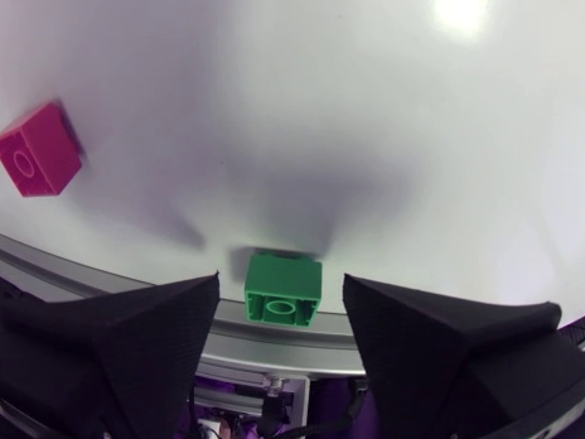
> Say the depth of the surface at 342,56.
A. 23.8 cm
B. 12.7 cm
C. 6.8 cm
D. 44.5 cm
C
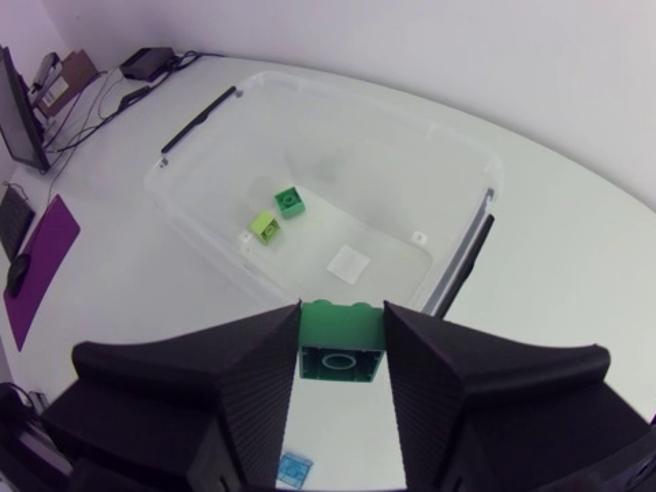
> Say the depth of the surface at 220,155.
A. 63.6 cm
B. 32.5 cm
B
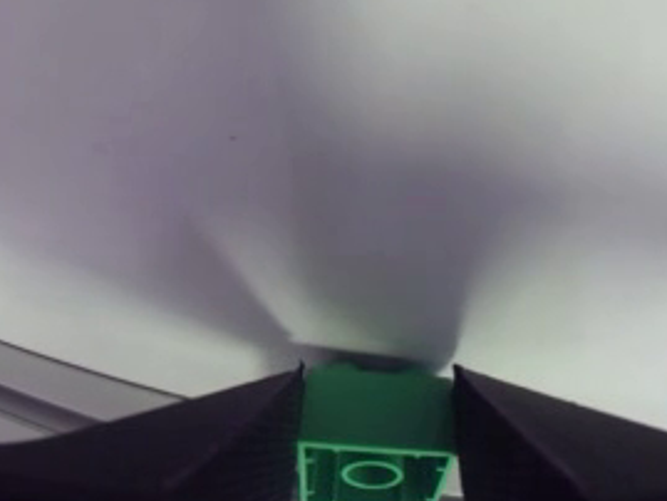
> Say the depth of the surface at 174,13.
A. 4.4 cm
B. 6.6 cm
B
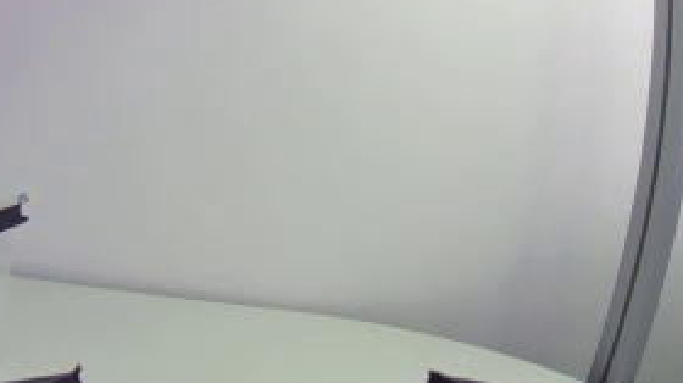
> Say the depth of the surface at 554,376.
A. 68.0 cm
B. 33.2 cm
A
